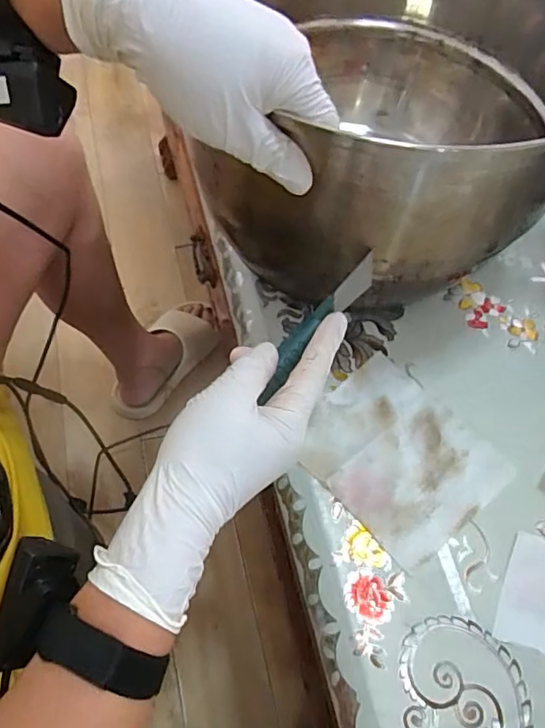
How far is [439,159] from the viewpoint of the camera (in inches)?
11.60

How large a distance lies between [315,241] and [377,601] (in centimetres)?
24.0

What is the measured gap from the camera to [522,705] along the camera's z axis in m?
0.318

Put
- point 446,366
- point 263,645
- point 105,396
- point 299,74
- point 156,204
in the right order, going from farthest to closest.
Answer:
1. point 156,204
2. point 105,396
3. point 263,645
4. point 446,366
5. point 299,74

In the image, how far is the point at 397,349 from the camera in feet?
1.470

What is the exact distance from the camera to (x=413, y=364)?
0.443 metres

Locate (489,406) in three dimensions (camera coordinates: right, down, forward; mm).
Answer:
(164, 39, 429)

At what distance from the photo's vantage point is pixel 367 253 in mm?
359

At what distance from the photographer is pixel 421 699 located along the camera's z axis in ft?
1.023

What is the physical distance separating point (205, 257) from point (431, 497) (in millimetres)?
380

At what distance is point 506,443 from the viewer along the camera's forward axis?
41.1 centimetres

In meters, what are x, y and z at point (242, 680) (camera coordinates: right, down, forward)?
(-0.041, 0.437, 0.675)

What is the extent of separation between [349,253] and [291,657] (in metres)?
0.580

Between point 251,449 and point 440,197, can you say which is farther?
point 440,197

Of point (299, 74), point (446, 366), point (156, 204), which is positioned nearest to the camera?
point (299, 74)

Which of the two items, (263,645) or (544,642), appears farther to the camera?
(263,645)

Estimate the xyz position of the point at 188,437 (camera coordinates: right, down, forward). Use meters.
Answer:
(-0.045, 0.042, 0.276)

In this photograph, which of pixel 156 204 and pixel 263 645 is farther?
pixel 156 204

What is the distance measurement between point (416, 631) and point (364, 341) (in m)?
0.220

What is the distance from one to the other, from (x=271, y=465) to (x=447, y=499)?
0.158 meters

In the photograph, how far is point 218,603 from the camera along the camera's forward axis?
2.413 feet

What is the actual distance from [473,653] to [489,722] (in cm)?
3.8

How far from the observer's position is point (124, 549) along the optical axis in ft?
0.823
